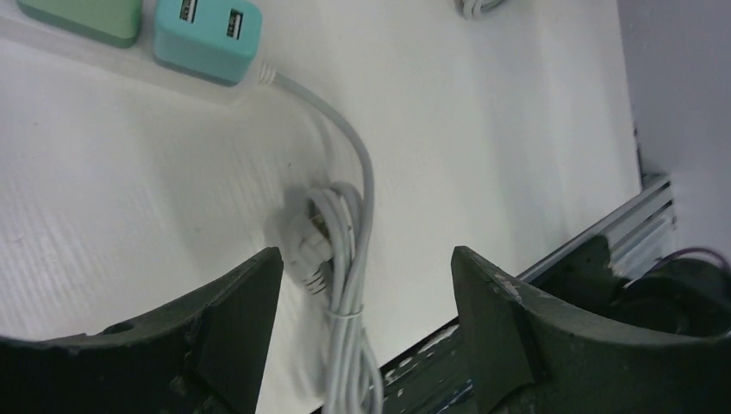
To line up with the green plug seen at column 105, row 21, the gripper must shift left.
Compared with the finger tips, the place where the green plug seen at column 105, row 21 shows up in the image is higher.
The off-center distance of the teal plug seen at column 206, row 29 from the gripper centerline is 7 centimeters to the left.
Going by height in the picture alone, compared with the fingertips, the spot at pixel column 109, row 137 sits higher.
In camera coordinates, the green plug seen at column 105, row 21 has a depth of 16 centimeters.
